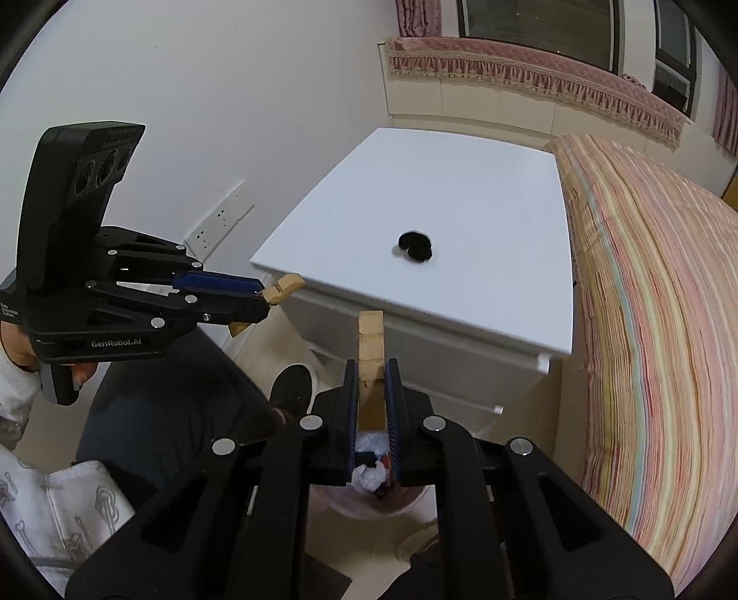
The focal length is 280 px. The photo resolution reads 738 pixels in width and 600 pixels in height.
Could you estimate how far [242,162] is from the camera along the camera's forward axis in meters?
0.67

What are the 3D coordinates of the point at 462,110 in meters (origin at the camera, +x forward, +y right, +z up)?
(1.361, 0.562, 1.132)

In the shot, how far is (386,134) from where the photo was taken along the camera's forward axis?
18.63 inches

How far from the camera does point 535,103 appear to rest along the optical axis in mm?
1108

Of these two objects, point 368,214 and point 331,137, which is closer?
point 368,214

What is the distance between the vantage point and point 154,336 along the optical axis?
0.10 m

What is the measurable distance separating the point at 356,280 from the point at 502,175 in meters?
0.27

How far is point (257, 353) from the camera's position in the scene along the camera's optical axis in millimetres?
816

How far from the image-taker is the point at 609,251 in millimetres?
382

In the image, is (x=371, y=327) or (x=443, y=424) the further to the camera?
(x=371, y=327)

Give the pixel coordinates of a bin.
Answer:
[405,501]

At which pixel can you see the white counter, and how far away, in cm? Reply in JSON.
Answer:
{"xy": [461, 194], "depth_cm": 33.0}

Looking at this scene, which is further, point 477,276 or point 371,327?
point 477,276

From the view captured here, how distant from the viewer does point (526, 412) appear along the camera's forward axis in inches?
22.78

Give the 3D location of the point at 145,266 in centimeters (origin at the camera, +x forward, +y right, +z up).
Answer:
(14.0, -14.4, 2.2)

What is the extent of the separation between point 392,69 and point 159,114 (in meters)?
1.42

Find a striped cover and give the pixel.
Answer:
(654, 323)

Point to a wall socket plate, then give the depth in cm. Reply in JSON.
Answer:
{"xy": [222, 217], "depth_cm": 65.4}

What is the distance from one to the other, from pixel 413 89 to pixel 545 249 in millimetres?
1626

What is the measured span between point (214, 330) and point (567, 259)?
0.82m

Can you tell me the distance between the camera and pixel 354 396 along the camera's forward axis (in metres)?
0.10
